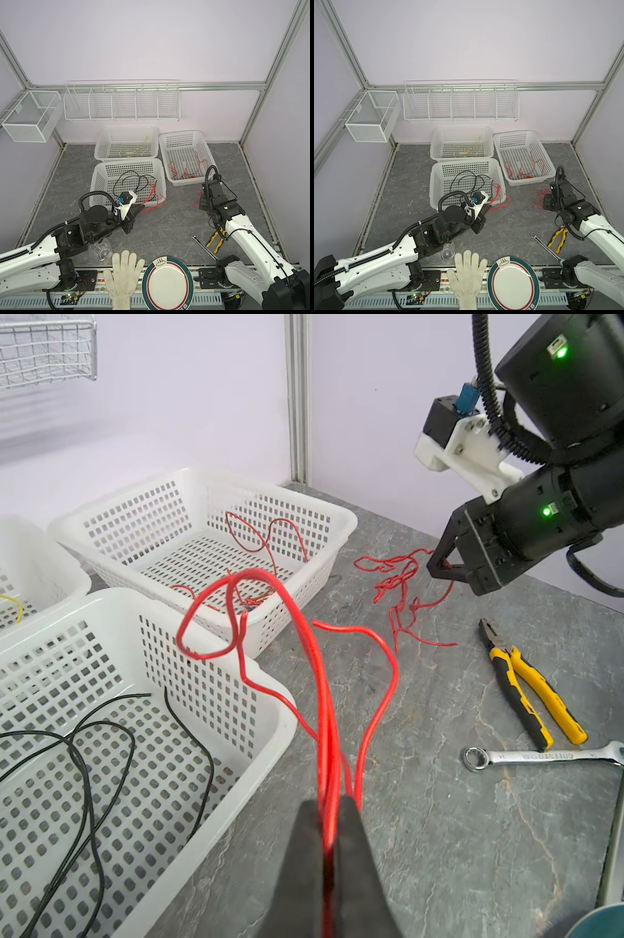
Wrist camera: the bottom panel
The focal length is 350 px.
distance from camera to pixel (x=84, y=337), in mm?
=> 343 mm
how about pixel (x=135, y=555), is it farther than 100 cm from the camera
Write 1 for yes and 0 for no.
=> 0
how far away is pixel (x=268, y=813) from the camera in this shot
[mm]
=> 318 mm
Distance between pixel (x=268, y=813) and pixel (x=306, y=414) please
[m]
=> 0.748 m
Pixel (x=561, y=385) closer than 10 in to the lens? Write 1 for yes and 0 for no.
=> 1
